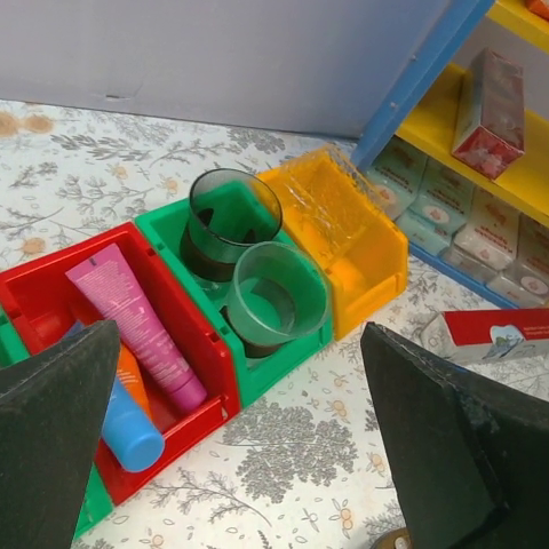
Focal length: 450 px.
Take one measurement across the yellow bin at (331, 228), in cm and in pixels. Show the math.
Actual size ≈ 18.0 cm
Opposite edges: (307, 153), (380, 307)
Size in pixels = √((380 − 307)² + (307 − 153)²) = 170 px
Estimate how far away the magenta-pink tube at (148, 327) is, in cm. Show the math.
Actual size ≈ 14.7 cm
Opposite edges: (89, 257), (206, 397)
Size in pixels = √((206 − 89)² + (397 − 257)²) = 182 px
Depth = focal length × actual size ÷ size in pixels = 450 × 14.7 ÷ 182 = 36.3 cm
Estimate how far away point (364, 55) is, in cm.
57.8
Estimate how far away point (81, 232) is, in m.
0.446
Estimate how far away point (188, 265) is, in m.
0.409
